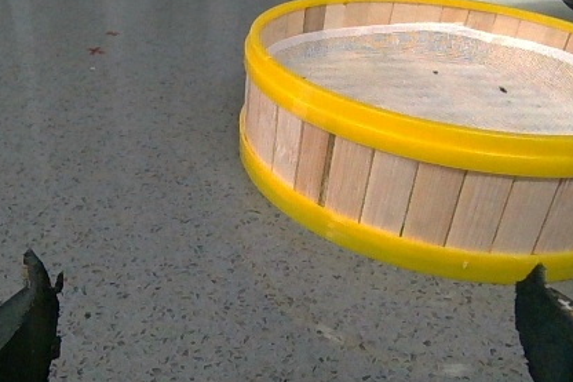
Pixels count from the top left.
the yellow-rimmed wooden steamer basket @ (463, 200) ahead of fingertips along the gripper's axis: 3.9 in
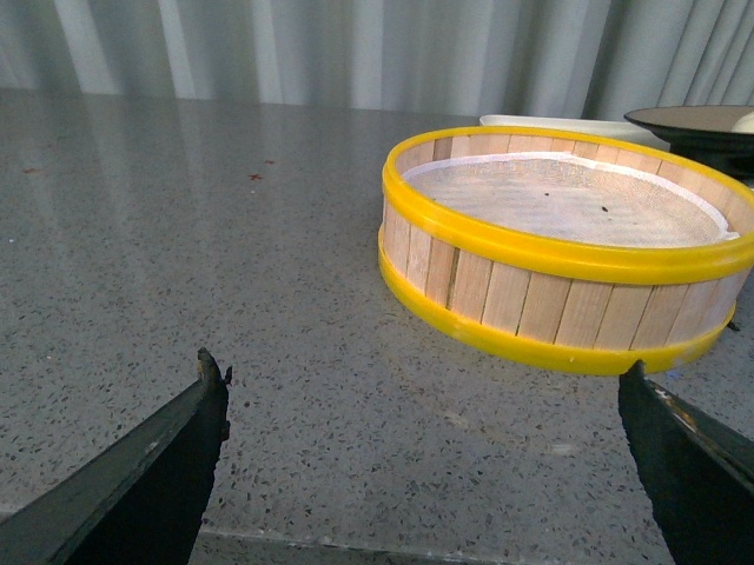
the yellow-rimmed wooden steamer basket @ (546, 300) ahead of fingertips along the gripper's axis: 4.0 in
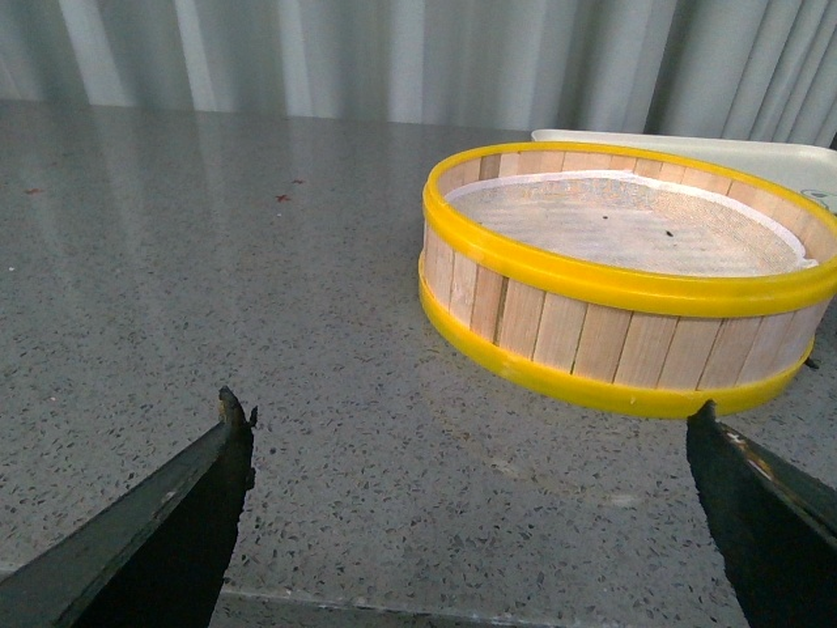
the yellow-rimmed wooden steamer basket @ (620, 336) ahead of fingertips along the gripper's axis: 3.9 in
